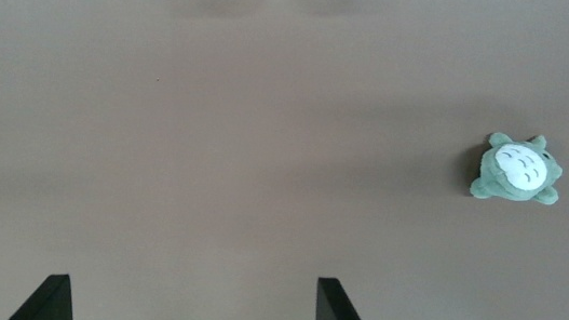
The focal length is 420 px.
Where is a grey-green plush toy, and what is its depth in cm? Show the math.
Position in the image: (519, 171)
Edges: (514, 199), (519, 142)
Size in pixels = √((519 - 514)² + (199 - 142)²) = 57 px
True size ≈ 7.4 cm
Depth = focal length × true size / size in pixels = 420 × 7.4 / 57 = 54.5 cm
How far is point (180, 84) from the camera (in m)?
0.544
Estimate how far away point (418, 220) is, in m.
0.593
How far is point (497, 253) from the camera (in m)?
0.606
